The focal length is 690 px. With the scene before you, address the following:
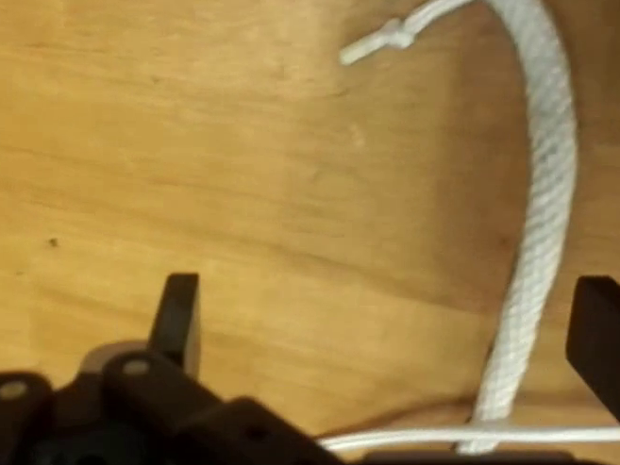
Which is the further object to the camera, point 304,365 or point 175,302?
point 304,365

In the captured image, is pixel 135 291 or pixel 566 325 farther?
pixel 135 291

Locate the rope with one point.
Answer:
[552, 133]

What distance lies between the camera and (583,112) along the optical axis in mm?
252

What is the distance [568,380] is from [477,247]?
0.069 metres

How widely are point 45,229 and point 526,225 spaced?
0.209m

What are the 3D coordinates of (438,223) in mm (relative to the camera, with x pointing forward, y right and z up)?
(278, 50, 4)

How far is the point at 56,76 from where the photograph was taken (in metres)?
0.284

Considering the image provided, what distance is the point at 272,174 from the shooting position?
28.3 centimetres

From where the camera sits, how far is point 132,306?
0.321 meters

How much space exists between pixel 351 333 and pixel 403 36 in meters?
0.128

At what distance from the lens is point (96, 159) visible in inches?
11.63

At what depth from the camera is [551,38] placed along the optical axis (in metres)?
0.241

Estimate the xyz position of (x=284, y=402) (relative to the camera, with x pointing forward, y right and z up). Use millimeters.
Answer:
(325, -12, -79)

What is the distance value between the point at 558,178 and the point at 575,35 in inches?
1.95

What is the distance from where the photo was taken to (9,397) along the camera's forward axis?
102 mm

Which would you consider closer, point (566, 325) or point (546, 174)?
point (546, 174)

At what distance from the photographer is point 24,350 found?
0.344 metres
